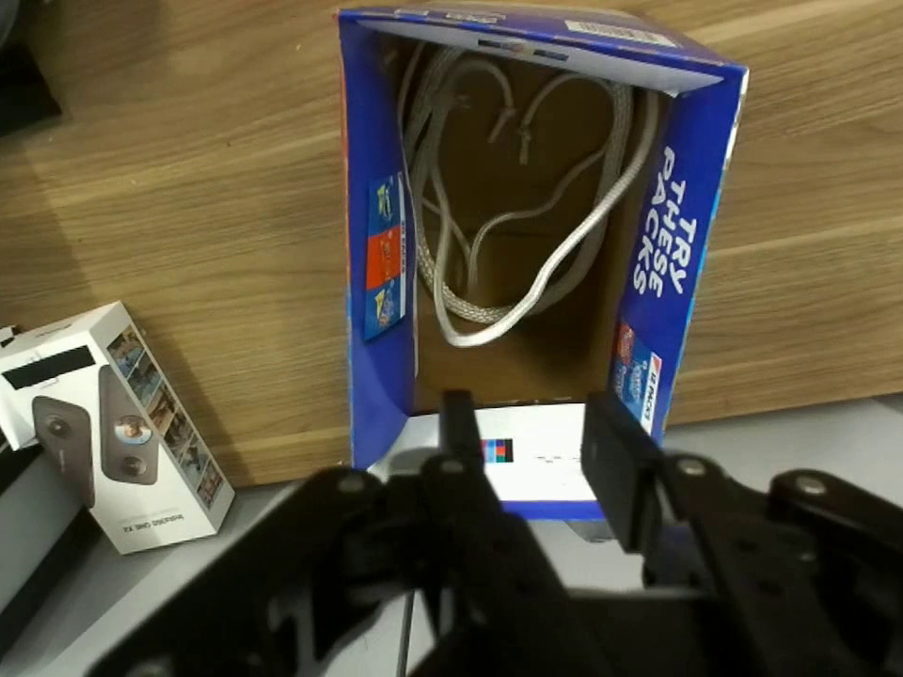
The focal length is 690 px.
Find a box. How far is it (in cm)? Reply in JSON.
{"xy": [78, 393], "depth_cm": 59.3}
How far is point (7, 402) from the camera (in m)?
0.605
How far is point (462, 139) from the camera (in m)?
0.514
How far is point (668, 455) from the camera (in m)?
0.131
